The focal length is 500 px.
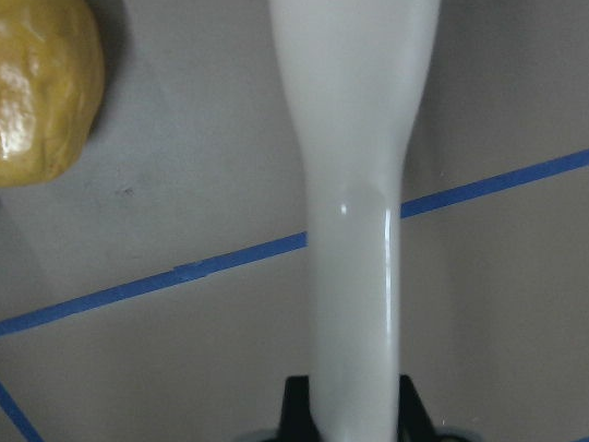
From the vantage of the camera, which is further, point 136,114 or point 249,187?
point 249,187

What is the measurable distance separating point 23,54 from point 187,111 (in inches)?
2.98

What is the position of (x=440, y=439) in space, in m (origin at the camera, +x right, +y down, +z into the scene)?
(0.034, 0.051, 0.116)

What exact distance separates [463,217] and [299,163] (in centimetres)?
10.4

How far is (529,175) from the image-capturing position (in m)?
0.287

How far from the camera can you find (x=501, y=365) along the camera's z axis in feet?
1.148

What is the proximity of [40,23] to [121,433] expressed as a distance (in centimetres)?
26.7

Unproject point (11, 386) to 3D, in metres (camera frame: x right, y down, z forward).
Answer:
(-0.179, 0.105, 0.325)

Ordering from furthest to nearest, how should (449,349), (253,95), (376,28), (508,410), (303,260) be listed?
(508,410) > (449,349) > (303,260) > (253,95) > (376,28)

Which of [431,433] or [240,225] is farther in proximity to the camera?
[240,225]

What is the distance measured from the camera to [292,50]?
0.371ft

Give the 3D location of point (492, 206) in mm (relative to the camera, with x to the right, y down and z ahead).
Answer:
(117, -8, 294)

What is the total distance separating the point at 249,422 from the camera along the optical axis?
0.354m

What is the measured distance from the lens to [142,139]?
26.2 centimetres

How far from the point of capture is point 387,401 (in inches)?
4.89

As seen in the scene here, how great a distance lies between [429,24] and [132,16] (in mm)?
172

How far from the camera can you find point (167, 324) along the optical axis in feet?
1.026

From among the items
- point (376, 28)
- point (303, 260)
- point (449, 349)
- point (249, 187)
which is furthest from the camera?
point (449, 349)

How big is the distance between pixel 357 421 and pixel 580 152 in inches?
9.31

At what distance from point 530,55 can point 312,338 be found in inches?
8.30

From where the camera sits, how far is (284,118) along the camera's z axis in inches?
10.32

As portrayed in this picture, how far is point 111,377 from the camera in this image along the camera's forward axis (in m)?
0.328

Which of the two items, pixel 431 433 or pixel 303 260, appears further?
pixel 303 260
